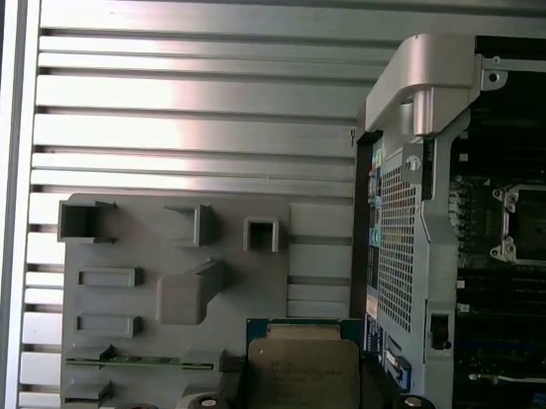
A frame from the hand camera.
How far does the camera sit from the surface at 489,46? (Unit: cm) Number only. 22.0
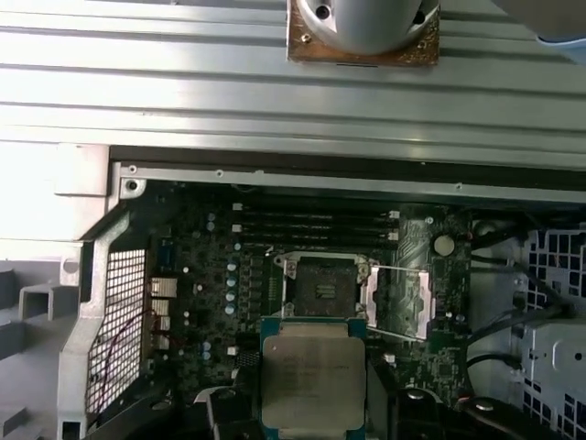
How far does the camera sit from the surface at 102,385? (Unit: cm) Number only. 23.4
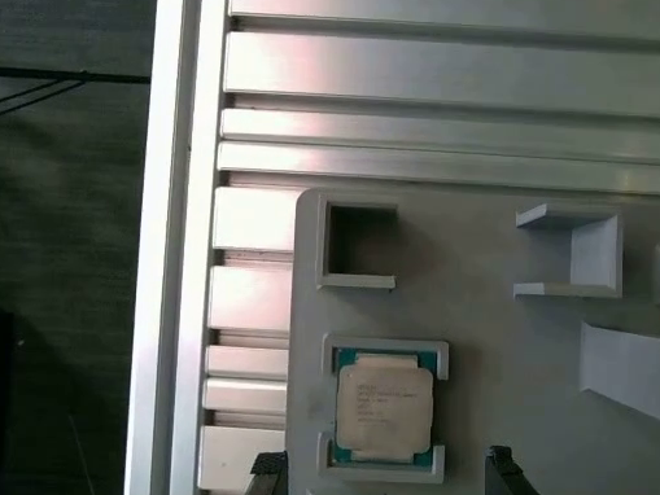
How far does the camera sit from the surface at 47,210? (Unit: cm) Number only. 116.1
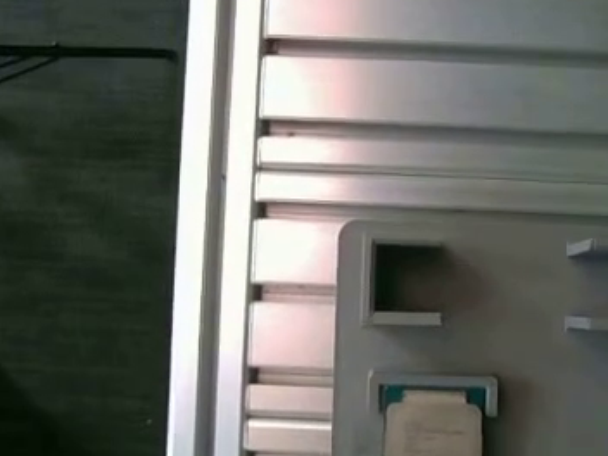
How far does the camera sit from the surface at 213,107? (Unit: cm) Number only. 34.6
